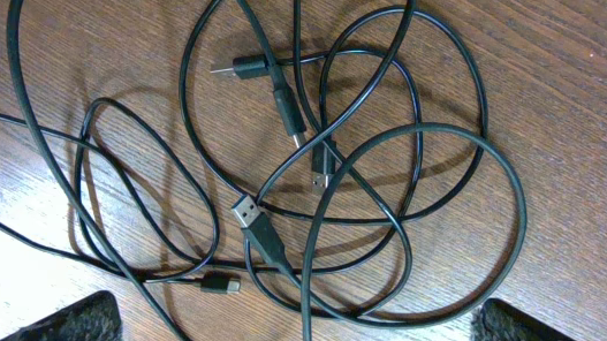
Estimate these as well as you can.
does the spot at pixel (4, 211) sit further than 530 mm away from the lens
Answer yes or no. No
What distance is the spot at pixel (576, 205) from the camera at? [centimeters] About 18.8 cm
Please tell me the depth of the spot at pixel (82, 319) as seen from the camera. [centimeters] About 7.7 cm
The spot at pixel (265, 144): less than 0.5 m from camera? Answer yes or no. Yes
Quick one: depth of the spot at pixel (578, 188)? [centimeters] About 18.6 cm
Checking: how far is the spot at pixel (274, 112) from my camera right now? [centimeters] About 20.1 cm
